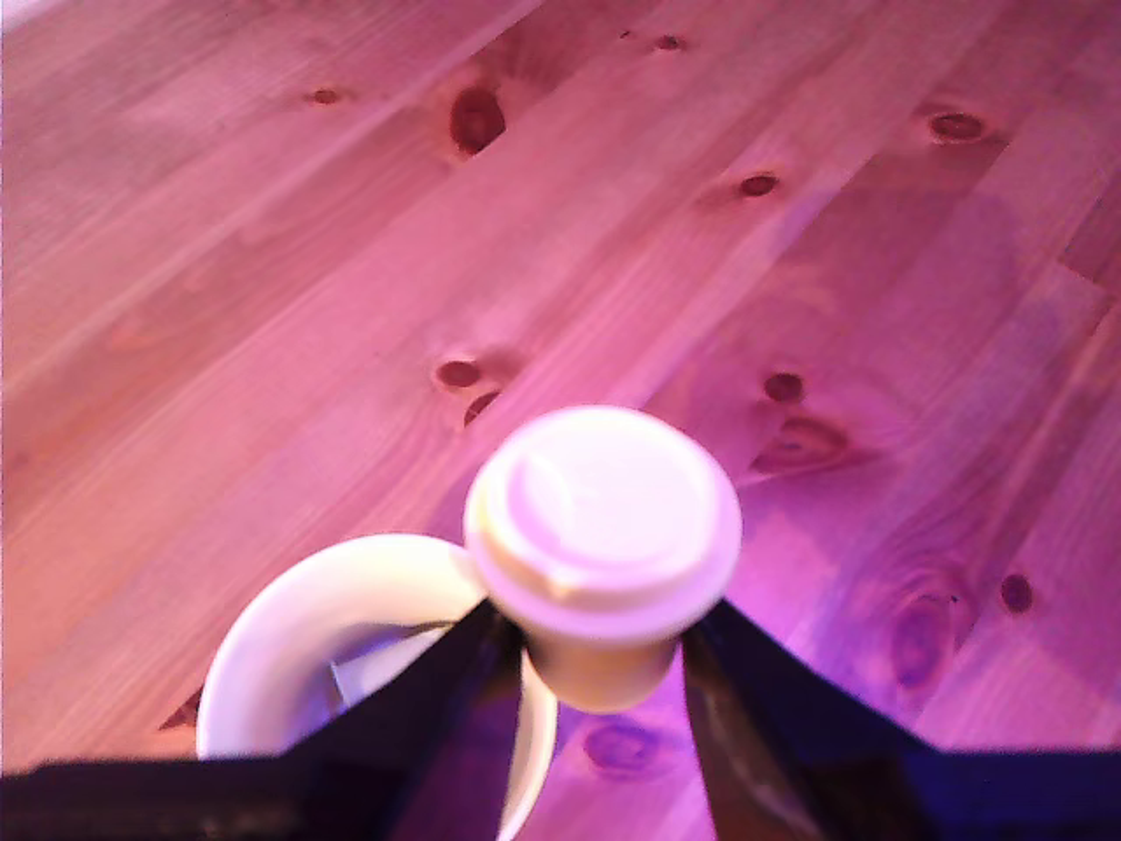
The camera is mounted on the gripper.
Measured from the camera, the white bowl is 7.9 inches away.
